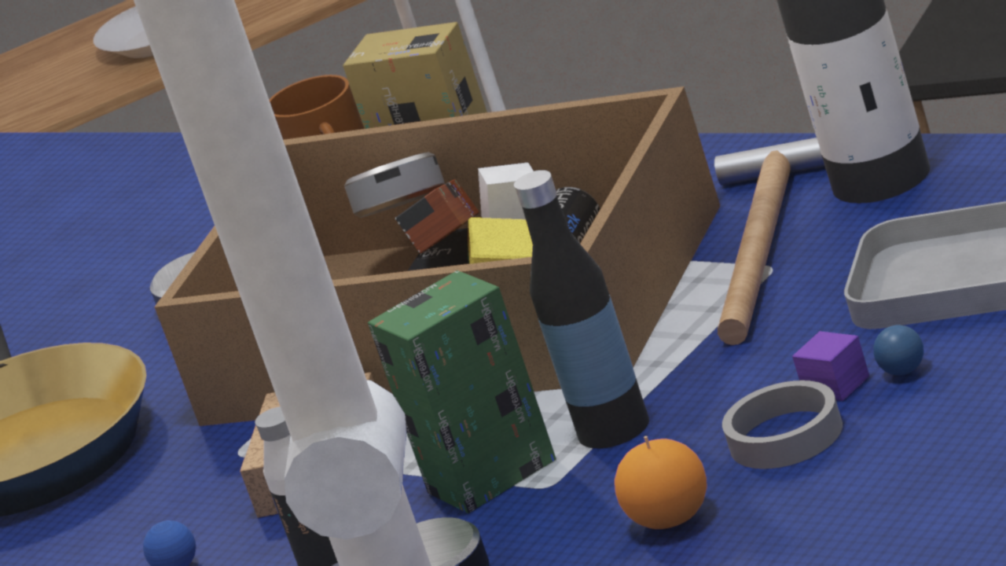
Find the depth of the ball seen at <169, 545>. Measure in m.
=> 3.26 m.
Please tell me the depth of the point at <238, 141> as seen from the camera. Measure in m.
=> 2.82 m.
Can you measure the can seen at <394, 184> to the point at <312, 4> (m)?
=> 1.14 m.
